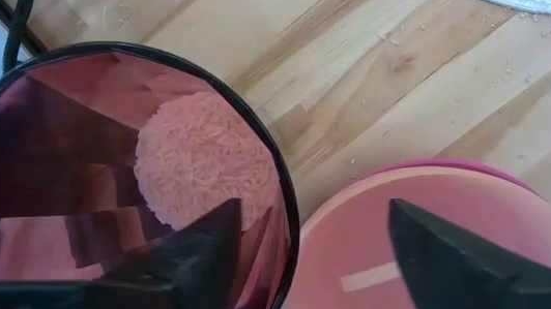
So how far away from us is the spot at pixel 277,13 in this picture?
~22.0 cm

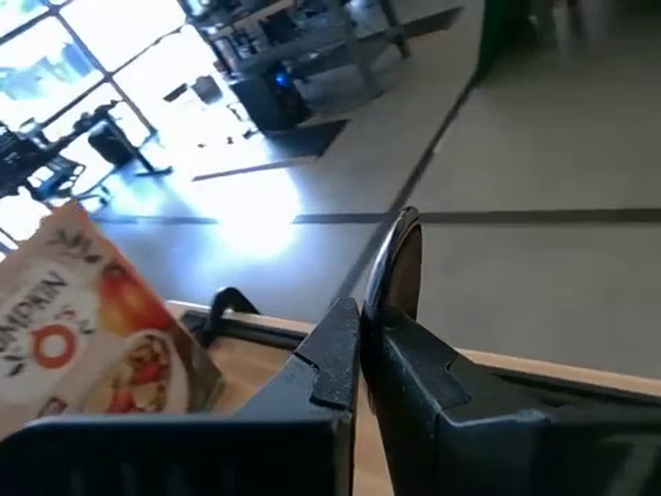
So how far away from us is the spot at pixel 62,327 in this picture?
~41.3 cm

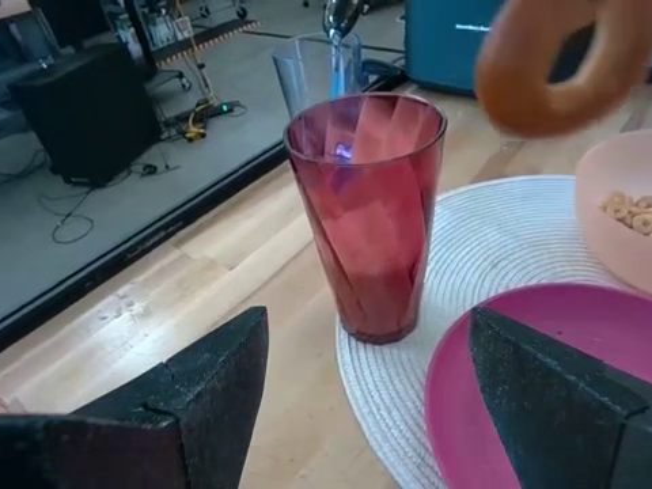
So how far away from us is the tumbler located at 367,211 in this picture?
~23.2 cm

